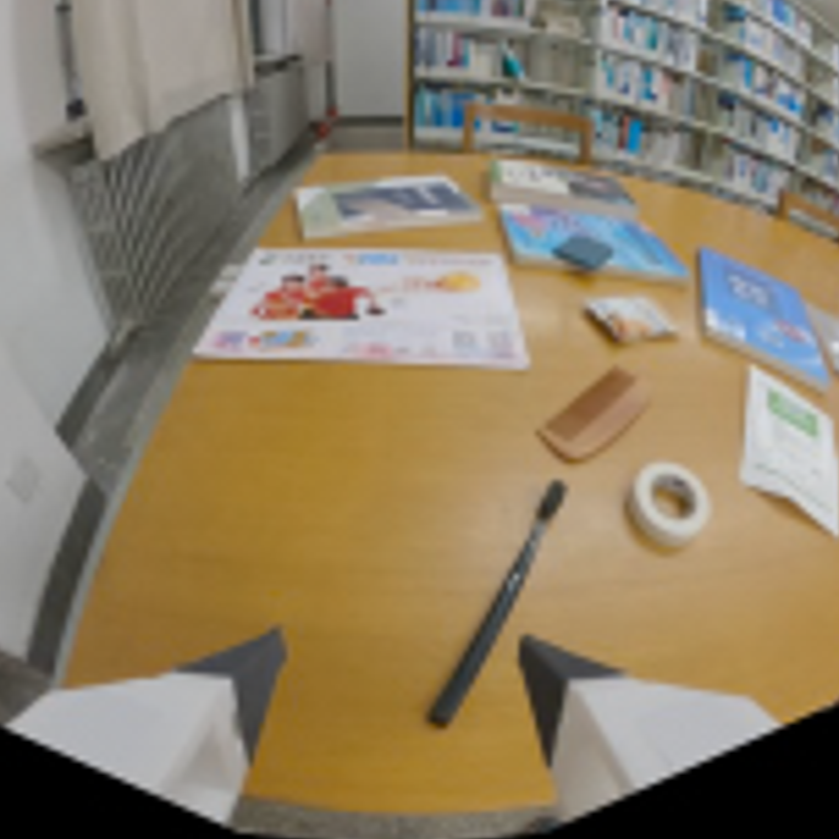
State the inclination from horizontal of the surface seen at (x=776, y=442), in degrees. 3°
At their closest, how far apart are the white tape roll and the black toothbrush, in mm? 50 mm
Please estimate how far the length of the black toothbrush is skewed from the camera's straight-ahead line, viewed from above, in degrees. 26°
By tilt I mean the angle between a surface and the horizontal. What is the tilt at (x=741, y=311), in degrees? 1°
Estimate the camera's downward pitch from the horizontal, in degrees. 46°
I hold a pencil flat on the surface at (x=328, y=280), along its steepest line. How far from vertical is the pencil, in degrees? 89°
